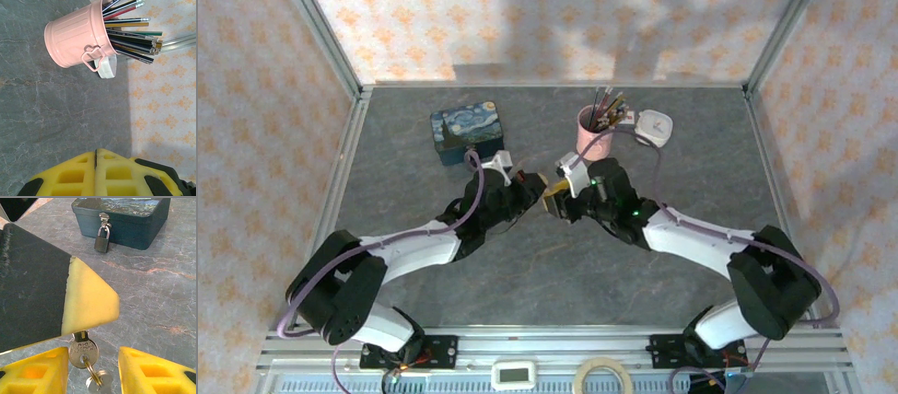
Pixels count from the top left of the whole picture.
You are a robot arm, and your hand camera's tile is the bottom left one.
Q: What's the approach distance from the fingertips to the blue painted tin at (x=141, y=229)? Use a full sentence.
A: Moving straight along its axis, the tool tip reaches the level of the blue painted tin at (x=141, y=229) after 235 mm.
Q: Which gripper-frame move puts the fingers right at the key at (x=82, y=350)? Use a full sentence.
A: Along the gripper's own axes, the key at (x=82, y=350) is offset from the fingertips by 7 mm left, 2 mm up and 1 mm forward.
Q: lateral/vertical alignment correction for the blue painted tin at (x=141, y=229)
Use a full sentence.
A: To center the blue painted tin at (x=141, y=229) on the tool axis, the gripper moves 84 mm right and 51 mm up.
